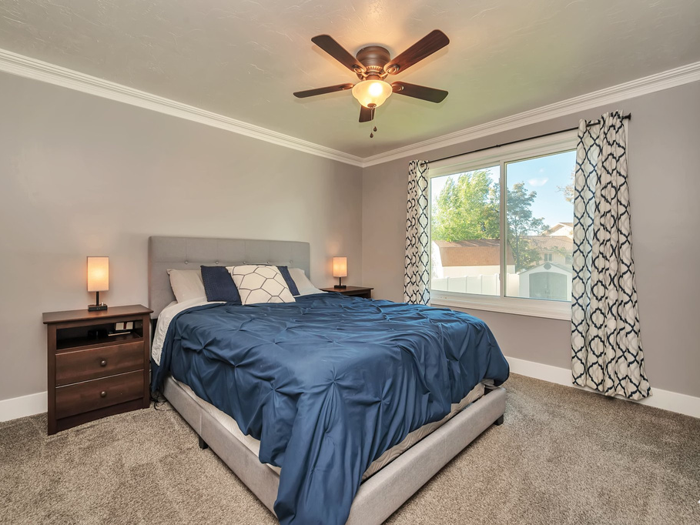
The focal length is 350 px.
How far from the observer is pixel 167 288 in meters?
3.12

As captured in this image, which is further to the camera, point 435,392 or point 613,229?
point 613,229

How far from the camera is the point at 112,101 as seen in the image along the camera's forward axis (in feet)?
9.51

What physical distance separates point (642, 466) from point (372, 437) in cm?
178

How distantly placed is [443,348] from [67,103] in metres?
3.39

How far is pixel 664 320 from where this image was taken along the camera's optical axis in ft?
9.46

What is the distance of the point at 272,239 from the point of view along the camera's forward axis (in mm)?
4063

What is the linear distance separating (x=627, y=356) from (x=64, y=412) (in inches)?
168

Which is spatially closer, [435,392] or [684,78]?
[435,392]

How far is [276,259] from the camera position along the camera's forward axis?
4.01 metres

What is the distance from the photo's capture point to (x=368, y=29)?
7.23 feet

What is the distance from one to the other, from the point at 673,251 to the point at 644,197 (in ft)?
1.59

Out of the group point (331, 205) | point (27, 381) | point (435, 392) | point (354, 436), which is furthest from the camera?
point (331, 205)

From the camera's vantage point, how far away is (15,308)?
2.48m

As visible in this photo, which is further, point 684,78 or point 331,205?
point 331,205

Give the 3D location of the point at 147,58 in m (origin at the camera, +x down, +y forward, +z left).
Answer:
(-1.50, 2.48, 1.49)

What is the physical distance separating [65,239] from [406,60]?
2.88m

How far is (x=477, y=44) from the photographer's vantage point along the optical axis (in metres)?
2.39

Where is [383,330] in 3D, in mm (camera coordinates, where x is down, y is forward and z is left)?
(402, 2046, -197)

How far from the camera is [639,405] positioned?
293 centimetres

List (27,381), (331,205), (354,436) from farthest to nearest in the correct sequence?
(331,205) → (27,381) → (354,436)

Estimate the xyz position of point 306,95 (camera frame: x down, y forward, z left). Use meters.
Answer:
(-1.14, 2.36, 0.30)

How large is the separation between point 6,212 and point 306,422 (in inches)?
110
